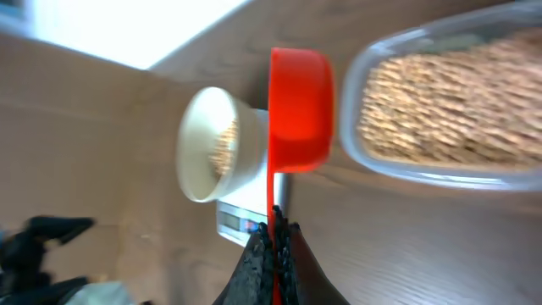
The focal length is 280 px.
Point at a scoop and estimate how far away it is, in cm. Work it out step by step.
Pixel: (300, 102)
Edge pixels: (268, 143), (329, 144)
Apparent span = √((329 - 268)² + (144 - 143)²) = 61 px
Physical span ≈ 2.6 cm
Distance = focal length × physical span / apparent span = 280 × 2.6 / 61 = 11.9 cm
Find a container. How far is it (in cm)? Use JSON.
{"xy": [472, 28], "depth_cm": 19.3}
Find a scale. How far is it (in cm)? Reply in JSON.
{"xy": [241, 207], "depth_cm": 45.0}
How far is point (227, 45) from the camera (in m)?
0.589
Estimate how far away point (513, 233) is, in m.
0.212
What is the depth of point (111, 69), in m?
1.004
